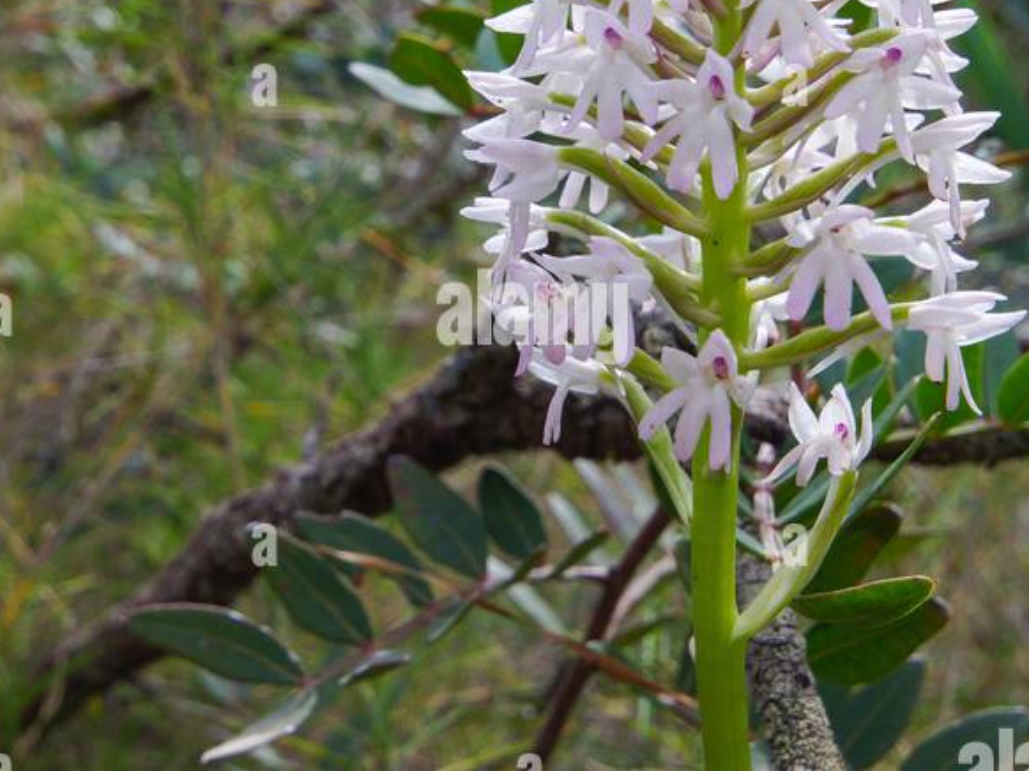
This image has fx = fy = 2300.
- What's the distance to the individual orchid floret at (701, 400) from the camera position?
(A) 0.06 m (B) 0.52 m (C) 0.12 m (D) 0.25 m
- (D) 0.25 m
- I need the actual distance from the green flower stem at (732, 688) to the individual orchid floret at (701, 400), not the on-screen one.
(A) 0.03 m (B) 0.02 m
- (A) 0.03 m
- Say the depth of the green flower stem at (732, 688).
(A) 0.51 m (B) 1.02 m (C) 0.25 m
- (C) 0.25 m
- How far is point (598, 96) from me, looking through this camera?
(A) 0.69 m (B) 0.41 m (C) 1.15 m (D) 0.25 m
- (D) 0.25 m
